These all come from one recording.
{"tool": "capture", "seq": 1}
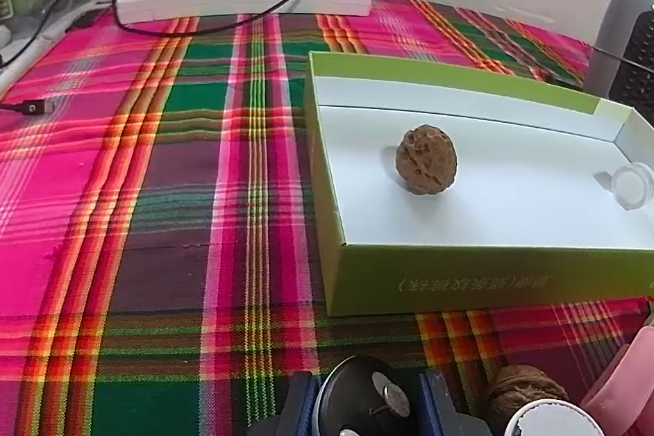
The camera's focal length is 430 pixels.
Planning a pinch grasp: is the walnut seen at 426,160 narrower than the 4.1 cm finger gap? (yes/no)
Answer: Yes.
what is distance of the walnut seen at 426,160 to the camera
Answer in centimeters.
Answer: Around 18.0 cm.
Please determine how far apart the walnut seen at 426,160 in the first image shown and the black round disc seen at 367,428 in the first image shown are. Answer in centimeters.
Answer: Around 12.0 cm.
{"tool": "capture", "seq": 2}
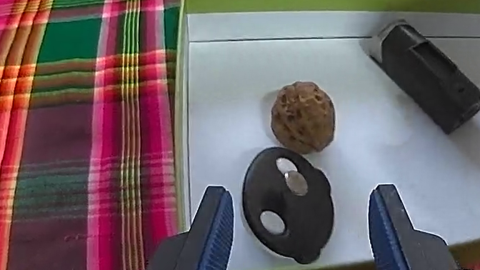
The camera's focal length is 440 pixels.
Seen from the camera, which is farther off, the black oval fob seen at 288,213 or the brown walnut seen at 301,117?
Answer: The brown walnut.
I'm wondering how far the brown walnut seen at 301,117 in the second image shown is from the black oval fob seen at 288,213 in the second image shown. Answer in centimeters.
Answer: Around 4.2 cm.
